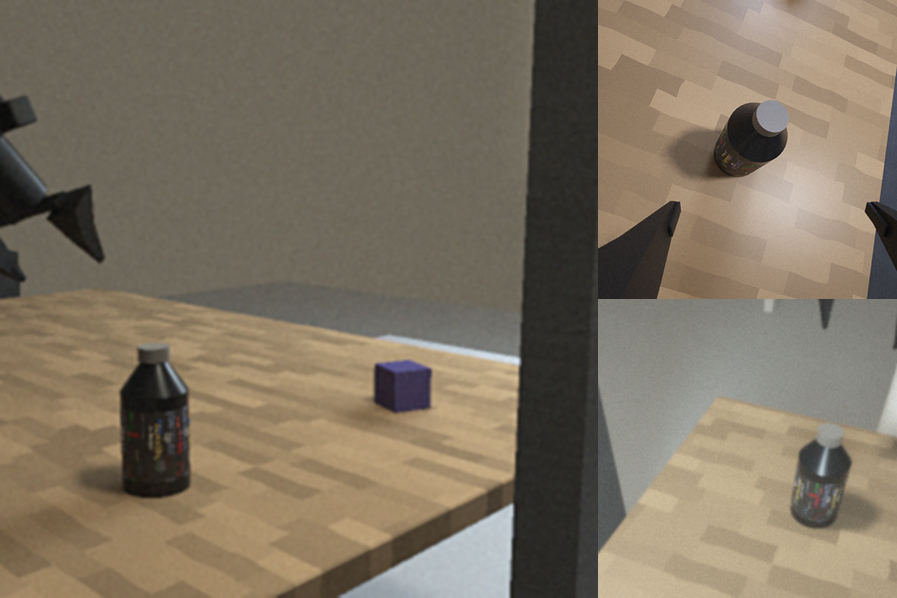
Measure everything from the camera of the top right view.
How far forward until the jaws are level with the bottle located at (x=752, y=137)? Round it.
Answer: 12 cm
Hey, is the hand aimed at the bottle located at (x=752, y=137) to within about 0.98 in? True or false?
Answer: True
